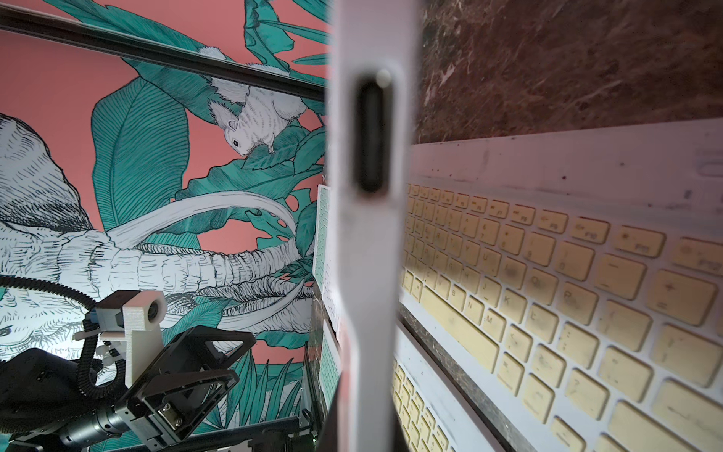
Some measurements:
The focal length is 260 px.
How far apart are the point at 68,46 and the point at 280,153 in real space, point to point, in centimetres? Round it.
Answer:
Approximately 46 cm.
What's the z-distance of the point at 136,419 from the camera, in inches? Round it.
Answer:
9 in.
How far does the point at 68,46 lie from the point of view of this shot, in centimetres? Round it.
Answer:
Depth: 55 cm.
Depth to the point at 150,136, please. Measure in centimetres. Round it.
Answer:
Roughly 61 cm.
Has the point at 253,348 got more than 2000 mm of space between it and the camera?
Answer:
no
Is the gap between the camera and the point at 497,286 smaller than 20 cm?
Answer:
yes
